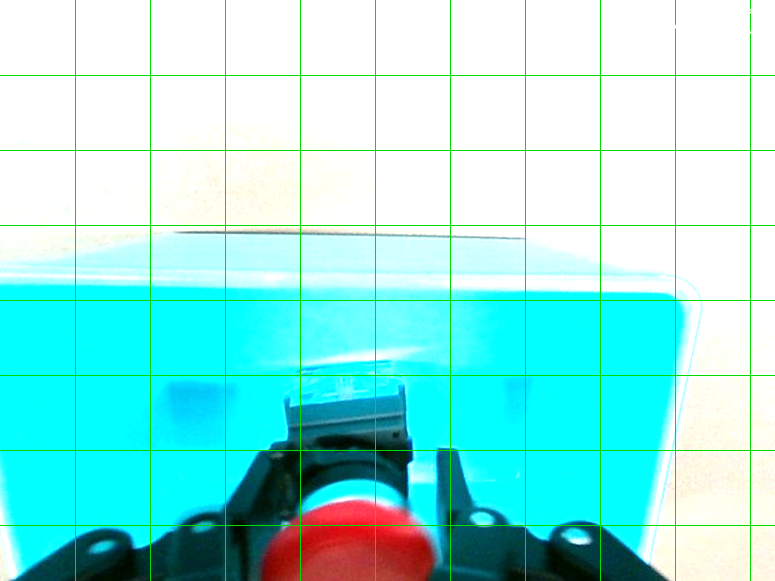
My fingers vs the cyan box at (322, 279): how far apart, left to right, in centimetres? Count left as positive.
+0.3
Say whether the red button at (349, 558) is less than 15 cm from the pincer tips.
Yes
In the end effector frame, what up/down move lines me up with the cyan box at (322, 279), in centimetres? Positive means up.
+6.8
